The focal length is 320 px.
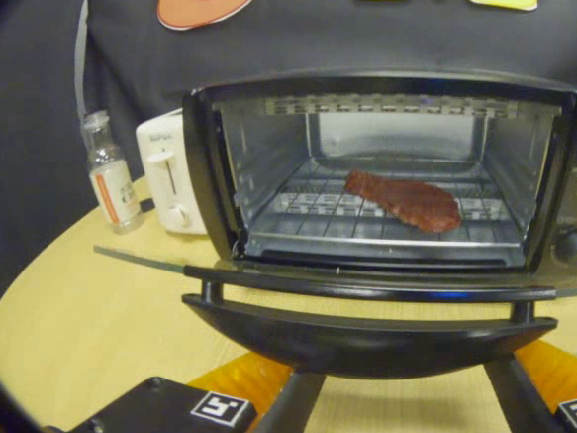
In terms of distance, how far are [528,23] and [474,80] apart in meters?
0.47

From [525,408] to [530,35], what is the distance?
0.65m

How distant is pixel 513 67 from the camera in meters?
0.41

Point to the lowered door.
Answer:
[374,280]

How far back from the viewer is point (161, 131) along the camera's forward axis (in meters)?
0.34

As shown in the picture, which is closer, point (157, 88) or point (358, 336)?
point (358, 336)

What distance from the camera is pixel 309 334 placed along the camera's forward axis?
0.309ft

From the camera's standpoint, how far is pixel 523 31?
1.194 feet

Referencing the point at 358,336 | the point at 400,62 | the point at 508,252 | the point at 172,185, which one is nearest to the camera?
the point at 358,336

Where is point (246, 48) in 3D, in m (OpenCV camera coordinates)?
(-0.119, -0.373, 0.558)

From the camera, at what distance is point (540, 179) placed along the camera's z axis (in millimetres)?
175

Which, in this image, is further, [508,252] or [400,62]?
[400,62]

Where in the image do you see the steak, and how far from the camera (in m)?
(404, 201), 0.275 m

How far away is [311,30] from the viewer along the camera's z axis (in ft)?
1.67

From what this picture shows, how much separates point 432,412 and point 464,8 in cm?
66.4

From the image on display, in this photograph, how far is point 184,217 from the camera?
381mm

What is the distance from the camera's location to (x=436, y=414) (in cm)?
14.9

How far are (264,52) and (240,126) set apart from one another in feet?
1.27

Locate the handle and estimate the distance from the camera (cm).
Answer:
[369,340], 8.7 cm

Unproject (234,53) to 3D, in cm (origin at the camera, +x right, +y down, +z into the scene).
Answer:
(-14.6, -36.7, 56.9)
